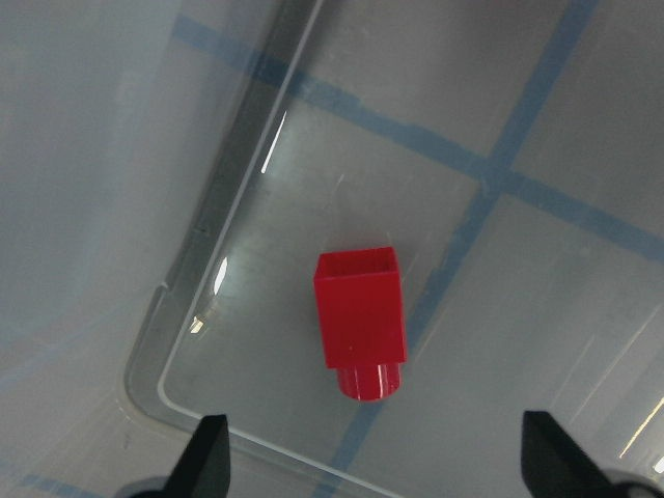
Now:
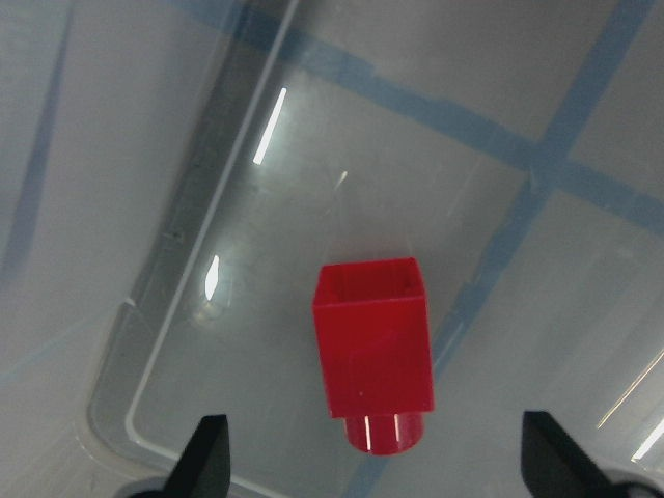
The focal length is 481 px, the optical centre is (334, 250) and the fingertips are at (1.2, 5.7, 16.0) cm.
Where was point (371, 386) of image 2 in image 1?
[358, 341]
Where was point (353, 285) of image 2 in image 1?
[344, 266]
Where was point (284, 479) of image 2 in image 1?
[289, 436]
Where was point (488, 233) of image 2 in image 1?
[450, 229]
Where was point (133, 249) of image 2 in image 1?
[170, 241]
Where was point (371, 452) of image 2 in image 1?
[360, 399]
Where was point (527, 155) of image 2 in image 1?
[479, 167]
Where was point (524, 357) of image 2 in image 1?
[481, 329]
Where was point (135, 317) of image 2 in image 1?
[168, 298]
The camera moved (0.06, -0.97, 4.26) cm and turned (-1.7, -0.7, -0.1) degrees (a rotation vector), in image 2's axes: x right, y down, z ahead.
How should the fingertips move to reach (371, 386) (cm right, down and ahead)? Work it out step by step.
Match in image 1: (358, 341)
Lens distortion: small
Corrected for the turn = (358, 341) rotated by (1.7, 0.7, 0.1) degrees = (364, 326)
Shift in y = 326 - 386 = -60 px
Pixels from centre = 326 - 250 = 76 px
Depth = (focal length * move down - pixels from centre * move ahead) / shift = (481 * (-0.97) - 76 * 4.26) / (-60) = (-466.57 - 323.76) / (-60) = -790.33 / (-60) = 13.2 cm
Right of the camera = (x - centre x) * depth / focal length = (371 - 334) * 13.2 / 481 = 1.0 cm
Down from the camera = (y - centre y) * depth / focal length = (386 - 250) * 13.2 / 481 = 3.7 cm
From the fingertips = (right, down, depth) - fingertips = (1.0, 3.7, 13.2) - (1.2, 5.7, 16.0) = (-0.2, -2.0, -2.8) cm
Between the fingers? no
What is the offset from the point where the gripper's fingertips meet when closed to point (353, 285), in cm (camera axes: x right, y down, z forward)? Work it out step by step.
Match in image 1: (344, 266)
Lens distortion: small
Corrected for the turn = (344, 266) rotated by (1.7, 0.7, 0.1) degrees = (350, 252)
Shift in y = 252 - 285 = -33 px
Pixels from centre = 252 - 250 = 2 px
Depth = (focal length * move down - pixels from centre * move ahead) / shift = (481 * (-0.97) - 2 * 4.26) / (-33) = (-466.57 - 8.52) / (-33) = -475.09 / (-33) = 14.4 cm
Right of the camera = (x - centre x) * depth / focal length = (353 - 334) * 14.4 / 481 = 0.6 cm
Down from the camera = (y - centre y) * depth / focal length = (285 - 250) * 14.4 / 481 = 1.0 cm
From the fingertips = (right, down, depth) - fingertips = (0.6, 1.0, 14.4) - (1.2, 5.7, 16.0) = (-0.6, -4.7, -1.6) cm
Between the fingers? no
